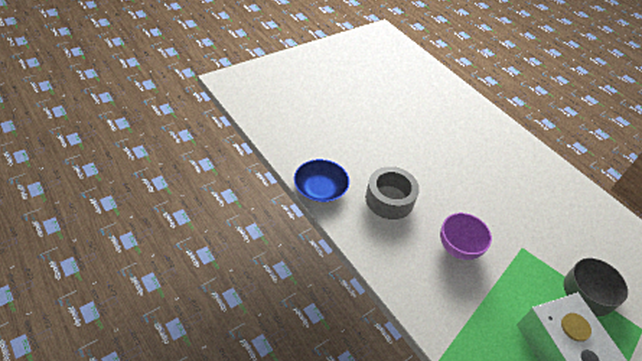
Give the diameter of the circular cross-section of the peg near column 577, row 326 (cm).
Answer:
5
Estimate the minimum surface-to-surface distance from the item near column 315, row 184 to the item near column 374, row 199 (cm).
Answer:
4
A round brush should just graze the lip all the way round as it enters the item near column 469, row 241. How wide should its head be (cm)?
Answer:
9
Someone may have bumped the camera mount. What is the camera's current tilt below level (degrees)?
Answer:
49
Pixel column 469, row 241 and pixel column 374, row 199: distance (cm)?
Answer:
21
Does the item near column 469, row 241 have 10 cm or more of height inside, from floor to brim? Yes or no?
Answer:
No.
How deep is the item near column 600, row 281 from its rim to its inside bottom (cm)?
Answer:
4
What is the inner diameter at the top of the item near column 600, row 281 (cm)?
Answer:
10
